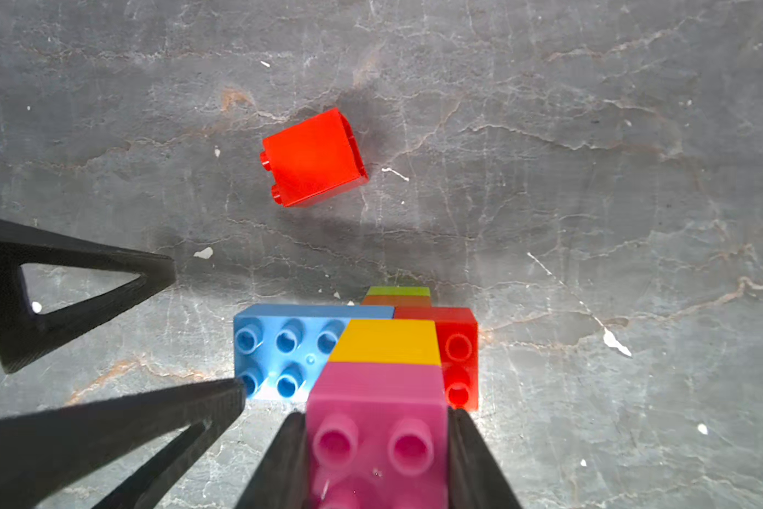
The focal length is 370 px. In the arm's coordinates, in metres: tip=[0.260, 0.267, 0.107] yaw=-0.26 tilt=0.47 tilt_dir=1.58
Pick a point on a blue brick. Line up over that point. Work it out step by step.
Blue brick: at (285, 336)
Going straight down, the gripper lands at: (377, 429)
Offset right in the image ~ -0.042 m
Offset up in the image ~ 0.007 m
Image right, in the arm's axes = (cos(yaw), sin(yaw)) = (cos(-0.26), sin(-0.26)) = (0.966, -0.257)
Image up, in the arm's axes = (-sin(yaw), cos(yaw)) = (0.257, 0.966)
Move = offset right * image right + offset up * image up = -0.042 * (0.966, -0.257) + 0.007 * (0.257, 0.966) = (-0.039, 0.018) m
New position = tip + move = (0.260, 0.267) + (-0.039, 0.018) = (0.221, 0.285) m
Length of the move = sqrt((-0.039)**2 + 0.018**2) = 0.043 m
Lined up before moving (within 0.02 m)? 0.043 >= 0.02, so no
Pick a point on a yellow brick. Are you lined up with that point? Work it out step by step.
Yellow brick: at (377, 341)
Going straight down, the gripper lands at: (377, 429)
Offset right in the image ~ -0.002 m
Offset up in the image ~ 0.016 m
Image right, in the arm's axes = (cos(yaw), sin(yaw)) = (cos(-0.26), sin(-0.26)) = (0.966, -0.257)
Image up, in the arm's axes = (-sin(yaw), cos(yaw)) = (0.257, 0.966)
Move = offset right * image right + offset up * image up = -0.002 * (0.966, -0.257) + 0.016 * (0.257, 0.966) = (0.002, 0.016) m
New position = tip + move = (0.260, 0.267) + (0.002, 0.016) = (0.262, 0.283) m
Length of the move = sqrt(0.002**2 + 0.016**2) = 0.016 m
Lined up (within 0.02 m)? 0.016 < 0.02, so yes
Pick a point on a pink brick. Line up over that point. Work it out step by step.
Pink brick: at (377, 409)
Going straight down, the gripper lands at: (377, 429)
Offset right in the image ~ 0.002 m
Offset up in the image ~ 0.013 m
Image right, in the arm's axes = (cos(yaw), sin(yaw)) = (cos(-0.26), sin(-0.26)) = (0.966, -0.257)
Image up, in the arm's axes = (-sin(yaw), cos(yaw)) = (0.257, 0.966)
Move = offset right * image right + offset up * image up = 0.002 * (0.966, -0.257) + 0.013 * (0.257, 0.966) = (0.005, 0.012) m
New position = tip + move = (0.260, 0.267) + (0.005, 0.012) = (0.265, 0.279) m
Length of the move = sqrt(0.005**2 + 0.012**2) = 0.013 m
Lined up before moving (within 0.02 m)? 0.013 < 0.02, so yes
